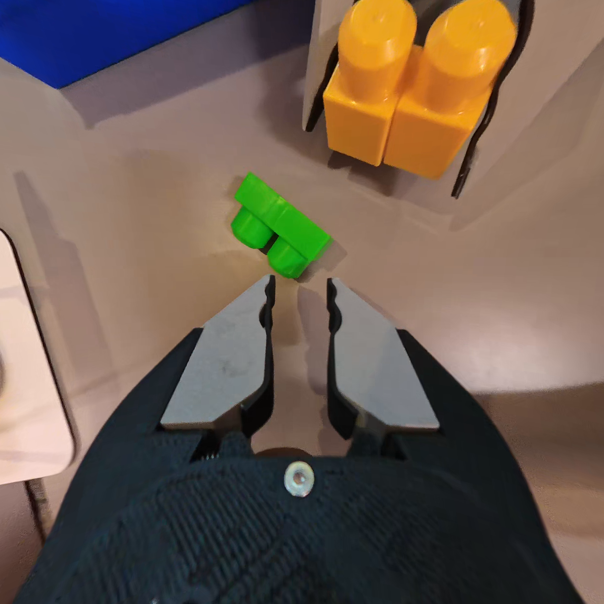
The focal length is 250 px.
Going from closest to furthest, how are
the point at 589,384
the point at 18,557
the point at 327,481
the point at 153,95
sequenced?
the point at 327,481, the point at 589,384, the point at 153,95, the point at 18,557

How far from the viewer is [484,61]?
0.082 meters

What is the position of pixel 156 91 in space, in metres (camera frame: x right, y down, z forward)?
(-0.109, -0.157, 0.189)

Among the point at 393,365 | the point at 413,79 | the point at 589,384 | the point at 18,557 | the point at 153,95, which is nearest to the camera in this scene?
the point at 393,365

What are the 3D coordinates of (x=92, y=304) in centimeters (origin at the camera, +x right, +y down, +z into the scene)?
(-17.3, 0.2, 21.0)

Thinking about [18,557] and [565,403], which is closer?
[565,403]

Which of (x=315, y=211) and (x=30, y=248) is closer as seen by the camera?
(x=315, y=211)

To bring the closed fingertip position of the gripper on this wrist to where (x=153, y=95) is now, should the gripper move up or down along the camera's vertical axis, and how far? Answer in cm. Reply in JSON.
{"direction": "up", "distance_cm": 14.0}

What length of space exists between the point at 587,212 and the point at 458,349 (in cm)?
11.6

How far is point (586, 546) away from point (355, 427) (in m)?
0.250

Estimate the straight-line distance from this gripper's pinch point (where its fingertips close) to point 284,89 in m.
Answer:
0.137

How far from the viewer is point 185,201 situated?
193mm

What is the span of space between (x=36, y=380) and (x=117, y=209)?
0.165m

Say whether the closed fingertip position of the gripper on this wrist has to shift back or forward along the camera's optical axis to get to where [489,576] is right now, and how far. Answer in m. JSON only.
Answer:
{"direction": "back", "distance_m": 0.114}

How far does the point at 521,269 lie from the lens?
168 mm

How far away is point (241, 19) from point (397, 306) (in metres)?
0.229

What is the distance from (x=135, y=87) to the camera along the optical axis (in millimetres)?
191

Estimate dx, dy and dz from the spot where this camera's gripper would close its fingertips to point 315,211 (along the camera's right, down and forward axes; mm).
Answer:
(10, -50, 29)

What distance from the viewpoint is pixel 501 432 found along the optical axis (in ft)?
0.581

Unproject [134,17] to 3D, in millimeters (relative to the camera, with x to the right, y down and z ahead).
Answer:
(-107, -183, 163)

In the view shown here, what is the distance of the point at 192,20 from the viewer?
17.5 cm

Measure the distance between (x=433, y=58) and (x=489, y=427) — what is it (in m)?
0.116

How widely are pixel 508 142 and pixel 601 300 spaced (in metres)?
0.136

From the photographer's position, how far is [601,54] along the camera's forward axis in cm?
15.3

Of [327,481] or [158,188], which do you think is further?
[158,188]

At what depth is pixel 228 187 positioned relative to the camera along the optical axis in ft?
0.617

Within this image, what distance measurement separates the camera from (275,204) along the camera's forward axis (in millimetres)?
153
